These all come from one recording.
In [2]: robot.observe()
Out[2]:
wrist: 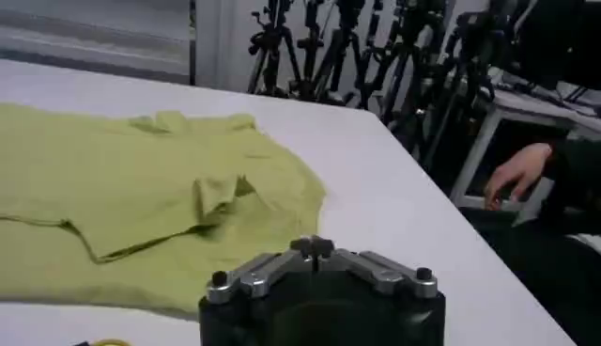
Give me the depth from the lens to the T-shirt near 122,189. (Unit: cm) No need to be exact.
30
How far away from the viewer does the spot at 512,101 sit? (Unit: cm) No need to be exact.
124
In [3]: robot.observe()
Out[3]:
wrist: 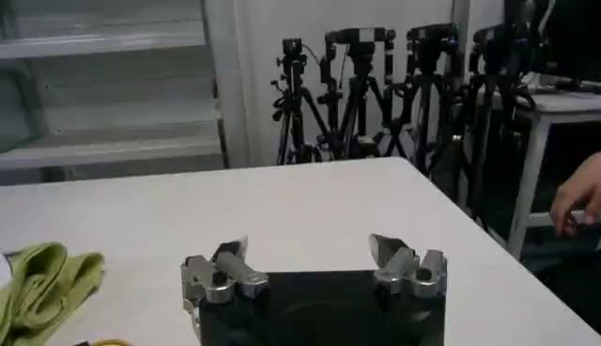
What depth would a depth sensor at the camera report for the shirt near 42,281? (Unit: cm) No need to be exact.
34
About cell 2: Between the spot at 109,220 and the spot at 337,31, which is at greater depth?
spot at 337,31
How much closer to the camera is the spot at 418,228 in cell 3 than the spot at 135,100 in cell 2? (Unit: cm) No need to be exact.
11
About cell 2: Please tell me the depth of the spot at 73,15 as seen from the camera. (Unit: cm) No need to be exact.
126
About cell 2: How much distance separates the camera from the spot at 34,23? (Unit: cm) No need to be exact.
115
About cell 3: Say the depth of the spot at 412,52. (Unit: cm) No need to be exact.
132
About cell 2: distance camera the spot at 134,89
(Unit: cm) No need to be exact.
57
